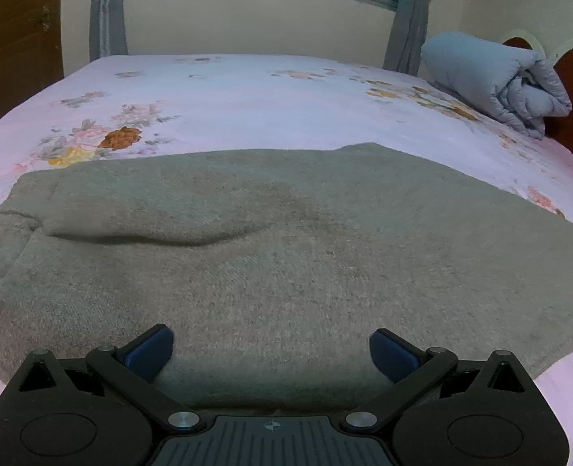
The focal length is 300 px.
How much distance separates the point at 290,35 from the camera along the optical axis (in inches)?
57.19

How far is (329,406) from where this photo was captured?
0.105m

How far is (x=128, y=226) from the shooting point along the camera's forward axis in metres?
0.163

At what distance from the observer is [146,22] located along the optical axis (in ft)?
4.095

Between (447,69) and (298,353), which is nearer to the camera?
(298,353)

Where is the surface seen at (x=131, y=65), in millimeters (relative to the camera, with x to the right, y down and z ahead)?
(-512, -586, 821)

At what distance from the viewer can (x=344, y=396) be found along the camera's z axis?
0.108 m

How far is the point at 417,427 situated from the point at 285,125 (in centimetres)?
38.5

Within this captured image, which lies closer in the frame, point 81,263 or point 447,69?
point 81,263

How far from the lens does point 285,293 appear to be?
0.491 ft

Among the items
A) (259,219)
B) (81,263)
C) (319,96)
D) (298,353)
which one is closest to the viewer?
(298,353)

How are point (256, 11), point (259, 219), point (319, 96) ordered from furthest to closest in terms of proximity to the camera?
1. point (256, 11)
2. point (319, 96)
3. point (259, 219)

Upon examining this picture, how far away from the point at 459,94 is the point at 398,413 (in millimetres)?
1310

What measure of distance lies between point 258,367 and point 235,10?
1776 mm

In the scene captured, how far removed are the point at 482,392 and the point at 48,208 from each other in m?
0.231

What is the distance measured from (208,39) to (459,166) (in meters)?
1.552

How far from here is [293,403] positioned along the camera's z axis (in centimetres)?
10.7

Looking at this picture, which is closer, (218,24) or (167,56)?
(167,56)

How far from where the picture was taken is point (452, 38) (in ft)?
3.218

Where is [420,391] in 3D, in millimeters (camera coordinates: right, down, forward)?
(37, 42, 69)

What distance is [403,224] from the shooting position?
204 mm

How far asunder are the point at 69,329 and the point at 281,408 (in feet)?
0.336

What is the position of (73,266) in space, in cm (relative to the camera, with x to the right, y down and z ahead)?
(-11.9, 1.6, 14.0)
